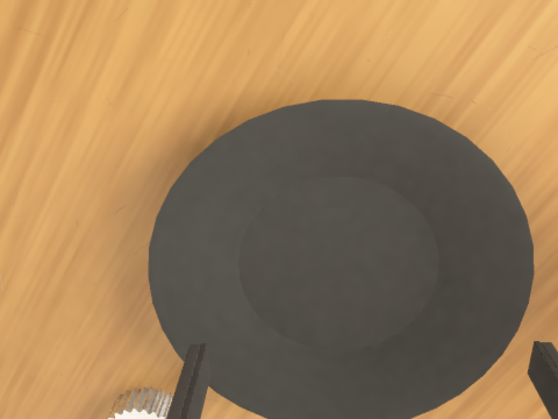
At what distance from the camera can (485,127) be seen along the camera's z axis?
18.0cm

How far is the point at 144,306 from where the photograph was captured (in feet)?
0.730

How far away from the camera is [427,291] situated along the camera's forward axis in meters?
0.205

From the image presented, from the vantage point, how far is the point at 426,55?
172 mm

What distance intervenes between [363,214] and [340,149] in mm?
30

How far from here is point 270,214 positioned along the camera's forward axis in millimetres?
196

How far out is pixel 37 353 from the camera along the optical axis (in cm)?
23.7

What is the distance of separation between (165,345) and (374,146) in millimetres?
127

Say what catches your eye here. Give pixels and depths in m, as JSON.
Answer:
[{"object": "plate", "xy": [342, 262], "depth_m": 0.202}]

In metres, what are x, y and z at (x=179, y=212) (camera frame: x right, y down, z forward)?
(-0.034, 0.001, 0.185)

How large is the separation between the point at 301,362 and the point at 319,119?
106 mm

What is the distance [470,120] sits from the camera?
0.180 meters

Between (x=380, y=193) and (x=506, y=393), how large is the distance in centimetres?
11.6

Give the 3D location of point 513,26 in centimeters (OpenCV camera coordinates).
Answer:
(7.6, -6.0, 16.6)

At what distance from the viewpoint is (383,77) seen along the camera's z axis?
0.579 feet
